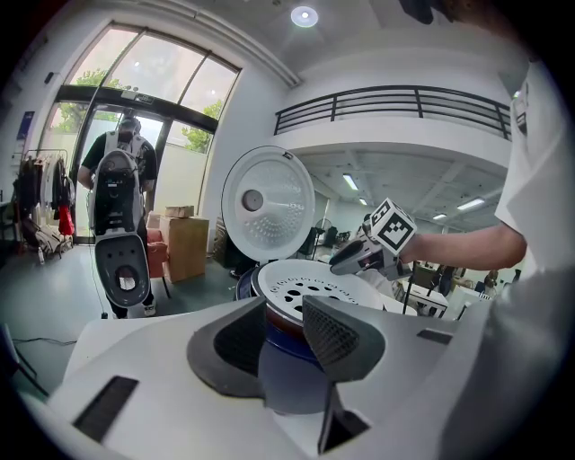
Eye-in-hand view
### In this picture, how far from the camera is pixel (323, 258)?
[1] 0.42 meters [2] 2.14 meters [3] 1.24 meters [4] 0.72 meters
2

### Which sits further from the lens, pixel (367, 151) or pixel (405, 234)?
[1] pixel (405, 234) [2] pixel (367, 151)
2

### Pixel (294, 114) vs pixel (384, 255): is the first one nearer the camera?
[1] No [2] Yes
1

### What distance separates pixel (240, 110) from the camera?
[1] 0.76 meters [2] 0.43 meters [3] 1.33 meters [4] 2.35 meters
4

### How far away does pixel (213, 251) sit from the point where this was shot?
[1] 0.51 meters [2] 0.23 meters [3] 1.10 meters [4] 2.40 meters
4

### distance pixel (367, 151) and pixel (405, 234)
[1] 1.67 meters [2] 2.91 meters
2

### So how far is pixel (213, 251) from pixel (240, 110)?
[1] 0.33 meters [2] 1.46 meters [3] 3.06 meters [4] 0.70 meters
3

